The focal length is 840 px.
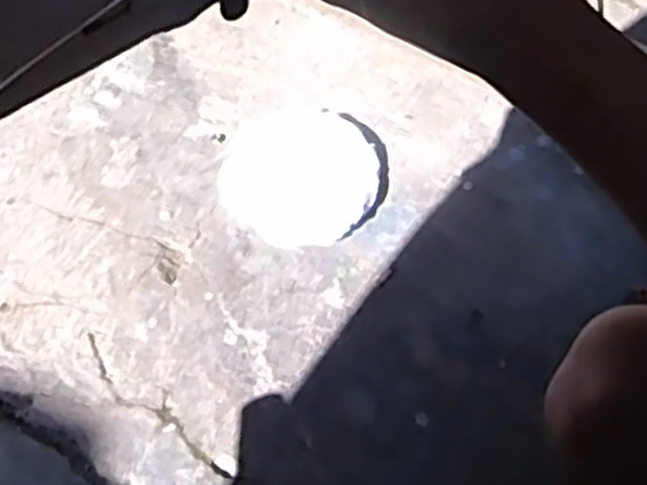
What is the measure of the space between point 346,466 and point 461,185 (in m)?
0.321

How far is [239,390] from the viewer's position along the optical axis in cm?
78.4

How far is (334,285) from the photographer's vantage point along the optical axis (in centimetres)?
83.2

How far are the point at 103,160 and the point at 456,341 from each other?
417mm

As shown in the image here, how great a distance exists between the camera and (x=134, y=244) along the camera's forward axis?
862 millimetres

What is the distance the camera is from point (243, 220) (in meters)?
0.870

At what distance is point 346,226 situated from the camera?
857 mm

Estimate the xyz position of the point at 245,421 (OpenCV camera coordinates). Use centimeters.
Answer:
(-7.1, 16.4, 77.3)

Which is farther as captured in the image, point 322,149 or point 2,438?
point 322,149

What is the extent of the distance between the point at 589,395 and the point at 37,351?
0.560 m

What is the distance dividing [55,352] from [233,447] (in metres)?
0.197

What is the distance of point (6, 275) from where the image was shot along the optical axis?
84.6 centimetres

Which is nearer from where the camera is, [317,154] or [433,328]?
[433,328]

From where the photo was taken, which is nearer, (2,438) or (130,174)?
(2,438)

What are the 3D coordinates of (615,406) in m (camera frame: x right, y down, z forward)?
(0.148, 0.083, 0.419)

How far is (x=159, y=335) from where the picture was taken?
814mm

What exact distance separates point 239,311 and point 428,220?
0.708 feet

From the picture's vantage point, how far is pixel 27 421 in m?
0.789

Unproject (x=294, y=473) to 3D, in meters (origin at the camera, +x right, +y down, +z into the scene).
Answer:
(-0.026, 0.206, 0.750)

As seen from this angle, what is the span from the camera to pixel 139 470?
2.470ft

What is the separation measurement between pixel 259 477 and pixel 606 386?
0.406m
